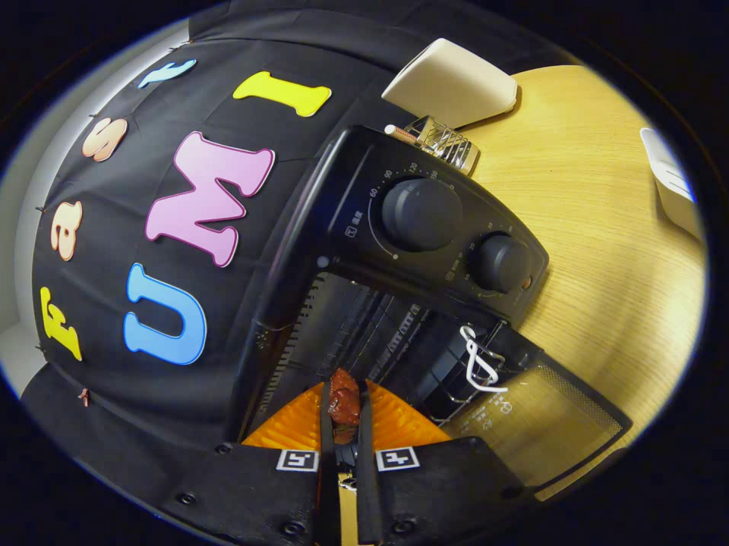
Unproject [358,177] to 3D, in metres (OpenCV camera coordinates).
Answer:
(-0.002, -0.042, 0.088)

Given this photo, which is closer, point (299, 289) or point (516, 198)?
point (299, 289)

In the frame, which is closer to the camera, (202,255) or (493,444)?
(493,444)

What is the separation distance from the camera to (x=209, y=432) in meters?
0.621

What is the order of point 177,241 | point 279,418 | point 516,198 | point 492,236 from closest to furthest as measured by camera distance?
1. point 279,418
2. point 492,236
3. point 516,198
4. point 177,241

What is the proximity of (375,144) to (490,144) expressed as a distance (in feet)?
0.995

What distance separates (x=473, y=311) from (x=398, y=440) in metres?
0.080

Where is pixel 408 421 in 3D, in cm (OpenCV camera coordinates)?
(2.1, 7.2, 8.8)

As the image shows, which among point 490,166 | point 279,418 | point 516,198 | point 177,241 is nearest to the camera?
point 279,418

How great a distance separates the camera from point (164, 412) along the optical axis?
55.8 cm

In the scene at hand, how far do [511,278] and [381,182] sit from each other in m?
0.076

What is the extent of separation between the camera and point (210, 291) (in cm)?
58.3

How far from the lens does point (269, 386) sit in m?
0.108

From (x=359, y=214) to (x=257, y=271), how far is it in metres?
0.584

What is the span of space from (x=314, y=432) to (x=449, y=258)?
102mm

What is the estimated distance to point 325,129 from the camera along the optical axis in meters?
0.568

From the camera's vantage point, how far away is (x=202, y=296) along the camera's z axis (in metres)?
0.579

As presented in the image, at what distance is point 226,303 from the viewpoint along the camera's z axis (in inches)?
23.63

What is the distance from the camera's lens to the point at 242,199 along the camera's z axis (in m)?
0.561

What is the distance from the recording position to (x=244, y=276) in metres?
0.601

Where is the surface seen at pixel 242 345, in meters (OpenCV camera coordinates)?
(-0.349, 0.240, 0.629)

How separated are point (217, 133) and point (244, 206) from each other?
0.932ft

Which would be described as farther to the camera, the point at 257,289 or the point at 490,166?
the point at 257,289
